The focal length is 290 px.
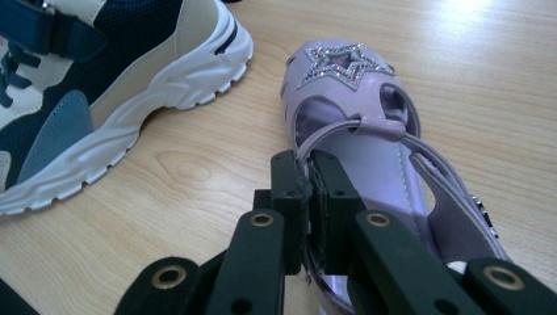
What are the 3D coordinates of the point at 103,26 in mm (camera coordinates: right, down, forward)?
(-92, -69, 149)

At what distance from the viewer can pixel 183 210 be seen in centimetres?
16.9

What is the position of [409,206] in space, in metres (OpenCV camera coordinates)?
(0.051, 0.019, 0.110)

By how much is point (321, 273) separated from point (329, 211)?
0.82 inches

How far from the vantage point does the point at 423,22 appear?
0.753ft

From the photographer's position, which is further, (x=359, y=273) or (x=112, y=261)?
(x=112, y=261)

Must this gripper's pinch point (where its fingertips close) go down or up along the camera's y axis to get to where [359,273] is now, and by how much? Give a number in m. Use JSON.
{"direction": "down", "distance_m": 0.022}

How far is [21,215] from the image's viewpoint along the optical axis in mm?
186

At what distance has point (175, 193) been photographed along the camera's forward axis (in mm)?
177

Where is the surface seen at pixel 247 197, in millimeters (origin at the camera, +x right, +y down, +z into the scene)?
(-18, 24, 167)

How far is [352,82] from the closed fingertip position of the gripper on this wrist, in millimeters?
46

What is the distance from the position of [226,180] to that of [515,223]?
0.15m

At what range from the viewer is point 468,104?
179mm

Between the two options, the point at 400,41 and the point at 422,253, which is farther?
the point at 400,41

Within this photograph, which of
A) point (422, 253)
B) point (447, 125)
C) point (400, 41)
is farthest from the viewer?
point (400, 41)

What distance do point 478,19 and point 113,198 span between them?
0.30 meters

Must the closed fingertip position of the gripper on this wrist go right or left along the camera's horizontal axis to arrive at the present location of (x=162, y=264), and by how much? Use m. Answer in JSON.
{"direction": "left", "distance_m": 0.032}

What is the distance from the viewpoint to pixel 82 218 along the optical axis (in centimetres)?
17.7

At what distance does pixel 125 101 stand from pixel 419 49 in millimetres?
212

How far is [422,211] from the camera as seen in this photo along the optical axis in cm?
10.7

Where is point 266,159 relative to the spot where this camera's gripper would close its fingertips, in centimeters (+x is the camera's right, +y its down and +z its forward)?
(-1.6, -0.5, 6.8)

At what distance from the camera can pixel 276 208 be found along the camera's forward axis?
0.08 m

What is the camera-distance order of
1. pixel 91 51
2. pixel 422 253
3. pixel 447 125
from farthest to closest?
pixel 447 125, pixel 91 51, pixel 422 253

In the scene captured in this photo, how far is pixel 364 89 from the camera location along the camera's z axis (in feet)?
0.38

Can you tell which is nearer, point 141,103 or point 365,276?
point 365,276

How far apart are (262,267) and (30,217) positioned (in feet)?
0.67

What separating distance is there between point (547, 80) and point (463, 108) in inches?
2.22
